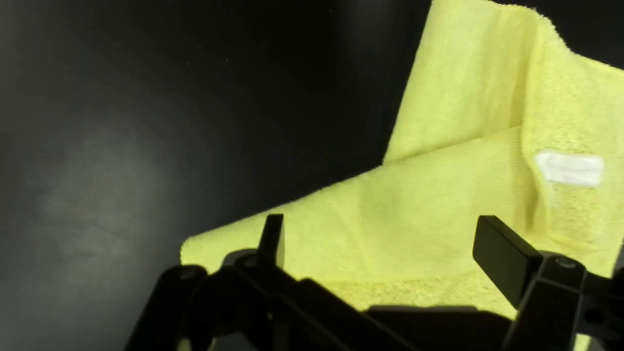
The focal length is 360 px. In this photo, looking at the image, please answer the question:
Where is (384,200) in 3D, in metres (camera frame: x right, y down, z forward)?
(0.044, 0.014, 0.221)

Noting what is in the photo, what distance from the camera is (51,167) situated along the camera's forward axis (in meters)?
0.255

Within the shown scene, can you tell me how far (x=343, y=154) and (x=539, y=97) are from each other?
118 mm

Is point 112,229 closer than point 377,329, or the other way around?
point 377,329

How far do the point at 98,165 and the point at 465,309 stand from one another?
0.825 feet

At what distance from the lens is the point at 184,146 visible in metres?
0.246

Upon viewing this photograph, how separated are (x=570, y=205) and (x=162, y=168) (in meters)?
0.259

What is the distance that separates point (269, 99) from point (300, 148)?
0.039 metres

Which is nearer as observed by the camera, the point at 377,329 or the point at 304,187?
the point at 377,329

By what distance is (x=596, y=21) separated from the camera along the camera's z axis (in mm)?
221

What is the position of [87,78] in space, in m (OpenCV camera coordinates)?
(-0.158, -0.069, 0.250)

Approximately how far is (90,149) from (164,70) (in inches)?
3.03

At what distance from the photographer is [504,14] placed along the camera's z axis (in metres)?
0.209

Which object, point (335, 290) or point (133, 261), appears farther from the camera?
point (133, 261)

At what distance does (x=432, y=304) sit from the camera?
0.225 meters

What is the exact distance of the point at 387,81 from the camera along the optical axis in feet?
0.765

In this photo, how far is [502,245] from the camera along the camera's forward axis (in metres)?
0.137

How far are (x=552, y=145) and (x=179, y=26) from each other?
246 millimetres

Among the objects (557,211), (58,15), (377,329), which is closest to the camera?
(377,329)

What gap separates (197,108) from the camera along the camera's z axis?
24.5cm

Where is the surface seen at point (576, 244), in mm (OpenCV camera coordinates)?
(158, 40, 215)

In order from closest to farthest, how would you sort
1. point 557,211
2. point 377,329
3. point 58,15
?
point 377,329, point 557,211, point 58,15

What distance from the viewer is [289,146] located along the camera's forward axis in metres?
0.240
